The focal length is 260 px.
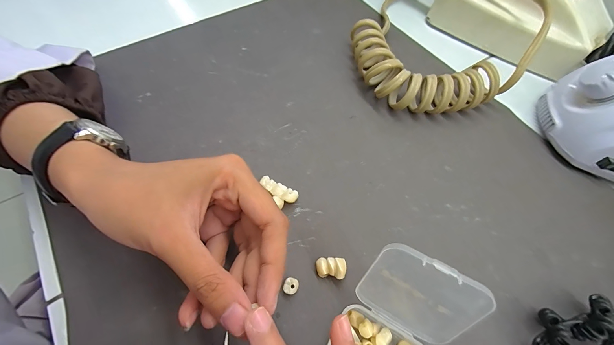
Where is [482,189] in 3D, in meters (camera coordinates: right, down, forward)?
(0.145, 0.014, 0.218)

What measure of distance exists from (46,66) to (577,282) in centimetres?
41.9

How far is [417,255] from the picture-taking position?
0.13m

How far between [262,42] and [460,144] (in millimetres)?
231

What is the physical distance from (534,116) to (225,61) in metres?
0.32

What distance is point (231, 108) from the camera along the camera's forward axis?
0.840 ft

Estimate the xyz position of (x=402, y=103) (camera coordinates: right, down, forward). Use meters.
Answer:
(0.087, -0.062, 0.239)

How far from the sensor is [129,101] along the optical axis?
0.825ft

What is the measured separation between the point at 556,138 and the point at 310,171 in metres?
0.22

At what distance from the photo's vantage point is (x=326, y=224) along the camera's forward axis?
0.20m

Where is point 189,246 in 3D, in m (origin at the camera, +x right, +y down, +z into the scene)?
(-0.059, 0.037, 0.131)

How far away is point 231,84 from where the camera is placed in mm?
268

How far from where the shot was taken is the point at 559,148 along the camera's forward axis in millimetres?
231

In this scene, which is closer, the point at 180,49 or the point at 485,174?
the point at 485,174

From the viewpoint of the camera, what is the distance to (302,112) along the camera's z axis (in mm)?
255

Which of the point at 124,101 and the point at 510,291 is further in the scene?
the point at 124,101

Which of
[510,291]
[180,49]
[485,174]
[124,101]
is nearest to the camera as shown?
[510,291]

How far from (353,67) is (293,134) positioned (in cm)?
11.0

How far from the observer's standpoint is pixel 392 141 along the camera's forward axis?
0.24m

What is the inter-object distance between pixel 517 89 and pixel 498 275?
0.684 feet

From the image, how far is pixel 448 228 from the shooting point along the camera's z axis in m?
0.20

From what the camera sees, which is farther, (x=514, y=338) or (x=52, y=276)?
(x=52, y=276)

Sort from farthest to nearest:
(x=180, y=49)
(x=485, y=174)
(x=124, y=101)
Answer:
(x=180, y=49) → (x=124, y=101) → (x=485, y=174)
